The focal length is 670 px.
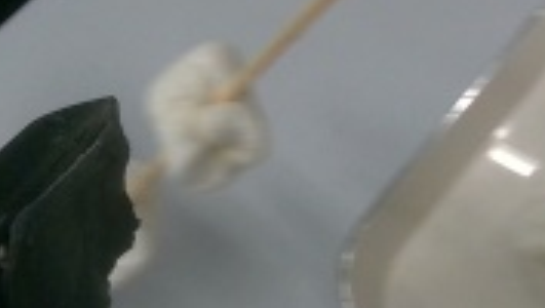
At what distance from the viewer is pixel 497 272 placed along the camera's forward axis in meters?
0.21

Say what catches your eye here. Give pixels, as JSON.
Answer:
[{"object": "skewered marshmallow", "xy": [207, 112]}]

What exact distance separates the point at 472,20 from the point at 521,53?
0.158 feet

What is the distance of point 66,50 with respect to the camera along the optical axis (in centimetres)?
39.7

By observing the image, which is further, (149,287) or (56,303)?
(149,287)

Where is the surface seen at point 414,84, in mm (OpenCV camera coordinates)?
(57, -28, 264)

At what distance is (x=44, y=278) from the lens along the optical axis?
0.240 ft

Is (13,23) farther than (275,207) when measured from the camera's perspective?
Yes

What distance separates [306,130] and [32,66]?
0.684 ft

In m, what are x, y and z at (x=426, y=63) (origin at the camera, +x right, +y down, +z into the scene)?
(0.063, -0.037, 0.267)

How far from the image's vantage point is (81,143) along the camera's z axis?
0.08 meters

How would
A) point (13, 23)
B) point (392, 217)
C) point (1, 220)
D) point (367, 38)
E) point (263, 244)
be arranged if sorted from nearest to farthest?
point (1, 220) < point (392, 217) < point (263, 244) < point (367, 38) < point (13, 23)

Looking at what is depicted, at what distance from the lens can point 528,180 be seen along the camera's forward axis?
0.712 feet

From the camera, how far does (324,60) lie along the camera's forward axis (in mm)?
295

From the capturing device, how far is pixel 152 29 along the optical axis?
368 millimetres

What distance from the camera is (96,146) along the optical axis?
8.5cm

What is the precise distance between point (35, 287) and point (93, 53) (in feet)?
1.07
